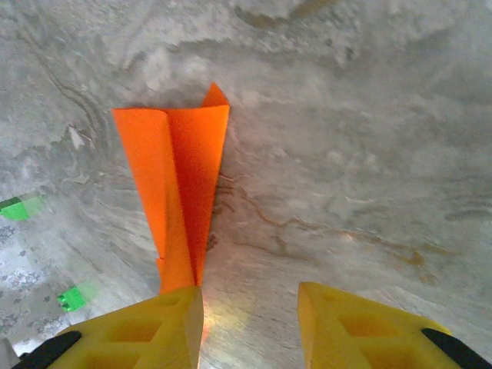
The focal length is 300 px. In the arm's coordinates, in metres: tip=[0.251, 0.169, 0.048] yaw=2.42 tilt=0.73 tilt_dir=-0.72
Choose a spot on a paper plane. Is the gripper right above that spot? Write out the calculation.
Paper plane: at (178, 169)
Where the gripper would land: (310, 245)
Gap right in the picture ≈ -0.065 m
Gap up in the picture ≈ 0.019 m
Picture right, in the arm's axes = (cos(yaw), sin(yaw)) = (cos(2.42), sin(2.42)) = (-0.751, 0.661)
Picture up, in the arm's axes = (-sin(yaw), cos(yaw)) = (-0.661, -0.751)
Move = gap right × picture right + gap up × picture up = -0.065 × (-0.751, 0.661) + 0.019 × (-0.661, -0.751) = (0.036, -0.057) m
Goal = tip + move = (0.251, 0.169) + (0.036, -0.057) = (0.287, 0.112) m
Distance to move = √(0.036² + (-0.057)²) = 0.067 m
Lined up (within 0.02 m)? 0.067 ≥ 0.02, so no
